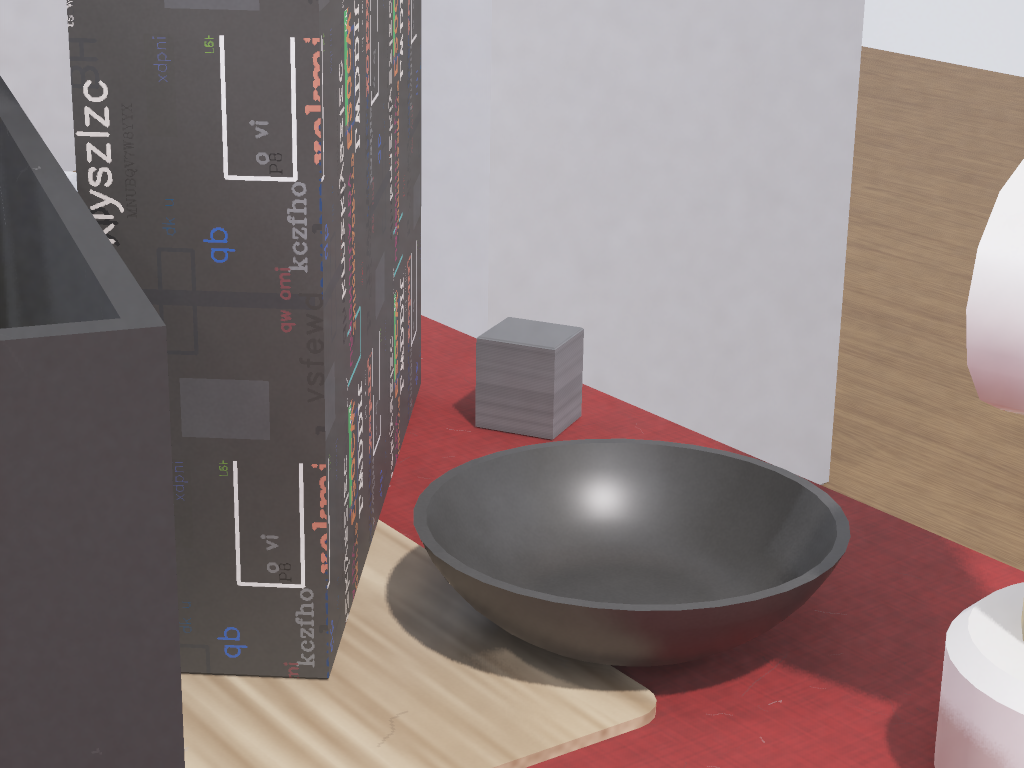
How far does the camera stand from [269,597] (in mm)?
429

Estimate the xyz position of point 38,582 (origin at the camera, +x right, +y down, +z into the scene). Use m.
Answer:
(-0.070, 0.029, 0.289)

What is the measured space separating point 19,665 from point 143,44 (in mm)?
148

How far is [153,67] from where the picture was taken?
39.2cm

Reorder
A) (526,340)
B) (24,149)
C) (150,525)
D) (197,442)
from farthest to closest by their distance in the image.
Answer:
(526,340)
(197,442)
(24,149)
(150,525)

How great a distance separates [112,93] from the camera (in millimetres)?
394

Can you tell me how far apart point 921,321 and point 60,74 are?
199.3 centimetres

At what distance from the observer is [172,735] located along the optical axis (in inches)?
11.97

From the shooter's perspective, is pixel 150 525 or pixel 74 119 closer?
pixel 150 525

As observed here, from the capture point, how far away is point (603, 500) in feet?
1.638

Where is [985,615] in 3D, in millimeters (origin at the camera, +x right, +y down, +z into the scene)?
(96, 47, 398)

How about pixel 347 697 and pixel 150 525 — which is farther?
pixel 347 697

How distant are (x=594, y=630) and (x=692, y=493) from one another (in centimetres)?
8.9

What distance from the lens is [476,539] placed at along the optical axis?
47.7 centimetres

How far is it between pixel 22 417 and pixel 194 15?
0.438ft

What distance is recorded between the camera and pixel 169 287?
407 millimetres

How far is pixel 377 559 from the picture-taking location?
0.497 m
